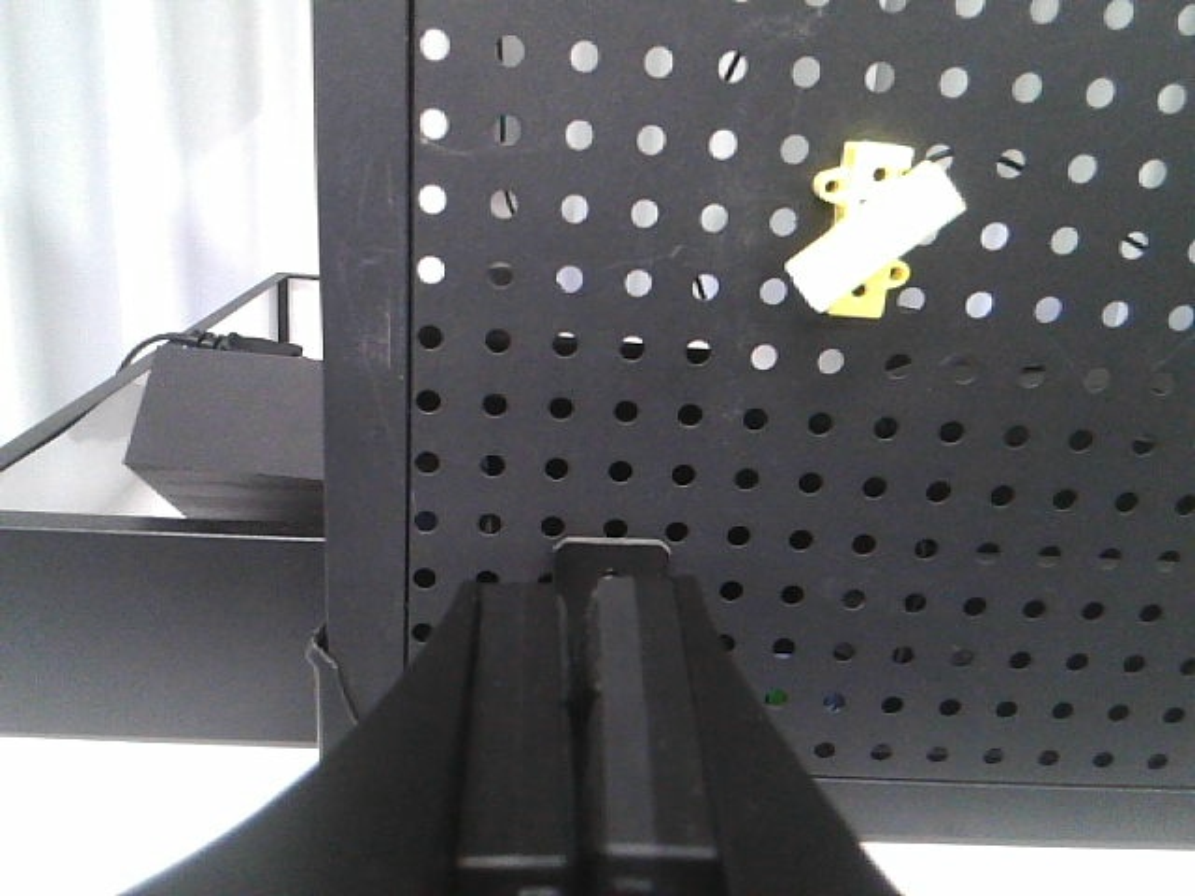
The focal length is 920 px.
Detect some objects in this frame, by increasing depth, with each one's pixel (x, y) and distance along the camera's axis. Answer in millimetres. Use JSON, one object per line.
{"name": "white rectangular block", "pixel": [899, 213], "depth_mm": 192}
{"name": "yellow plastic bracket", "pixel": [863, 165], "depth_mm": 197}
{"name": "black perforated metal panel", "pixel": [949, 536], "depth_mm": 231}

